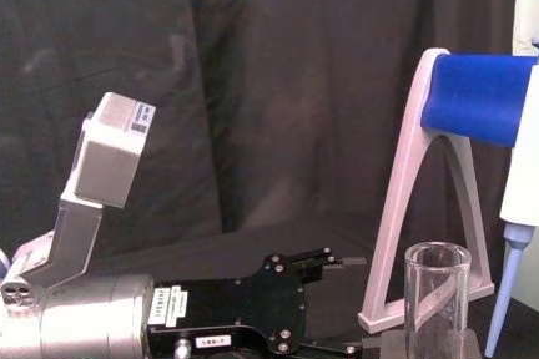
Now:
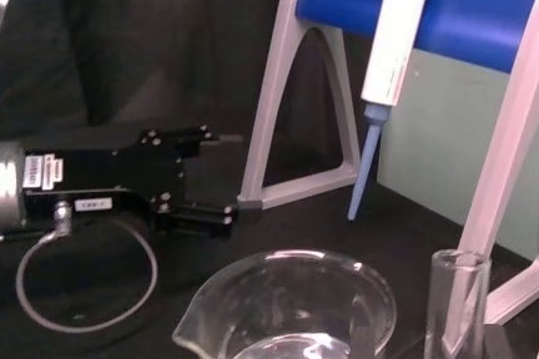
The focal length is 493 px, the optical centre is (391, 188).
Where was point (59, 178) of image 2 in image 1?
[182, 313]
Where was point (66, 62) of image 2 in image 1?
[206, 175]
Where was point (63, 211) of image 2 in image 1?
[183, 350]
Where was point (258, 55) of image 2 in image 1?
[380, 158]
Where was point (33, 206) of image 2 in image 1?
[155, 343]
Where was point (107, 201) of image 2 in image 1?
[227, 338]
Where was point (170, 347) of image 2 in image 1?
out of view
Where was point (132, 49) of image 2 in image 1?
[264, 159]
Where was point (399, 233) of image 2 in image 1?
out of view
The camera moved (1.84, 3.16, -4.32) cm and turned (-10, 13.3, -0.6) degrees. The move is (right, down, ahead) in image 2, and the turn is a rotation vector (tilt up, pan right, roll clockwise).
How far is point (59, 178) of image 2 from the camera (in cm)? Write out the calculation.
Match in image 1: (182, 313)
Lens distortion: small
With the camera's turn undone = (182, 313) rotated by (10, -13.3, 0.6) degrees = (37, 232)
Disparity in y = 232 - 178 = 54 px
Pixels from centre = 232 - 188 = 44 px
Depth = (focal length * move down - pixels from centre * move ahead) / disparity = (493 * 3.16 - 44 * (-4.32)) / 54 = (1557.88 - (-190.08)) / 54 = 1747.96 / 54 = 32.4 cm
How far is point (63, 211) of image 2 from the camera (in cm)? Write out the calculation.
Match in image 1: (183, 350)
Lens distortion: small
With the camera's turn undone = (183, 350) rotated by (10, -13.3, 0.6) degrees = (42, 271)
Disparity in y = 271 - 211 = 60 px
Pixels from centre = 271 - 188 = 83 px
Depth = (focal length * move down - pixels from centre * move ahead) / disparity = (493 * 3.16 - 83 * (-4.32)) / 60 = (1557.88 - (-358.56)) / 60 = 1916.44 / 60 = 31.9 cm
